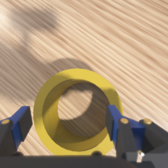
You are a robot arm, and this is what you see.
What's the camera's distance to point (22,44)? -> ~20.9 centimetres
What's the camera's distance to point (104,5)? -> ~19.0 centimetres
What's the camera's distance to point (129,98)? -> ~17.6 centimetres
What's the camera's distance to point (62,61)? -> ~19.5 centimetres
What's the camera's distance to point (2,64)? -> ~21.3 centimetres
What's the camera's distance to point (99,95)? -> ~18.2 centimetres
